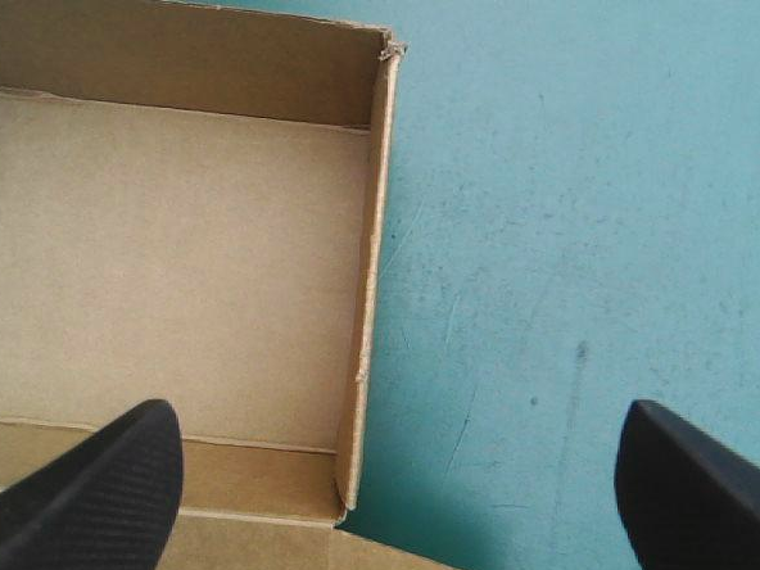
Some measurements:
the 3d offset from hand to the box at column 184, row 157 in hand frame
Report lengths in mm. No need to be exact. Leave out the unit. Positive means right and down and forward.
Answer:
[-116, -11, +248]
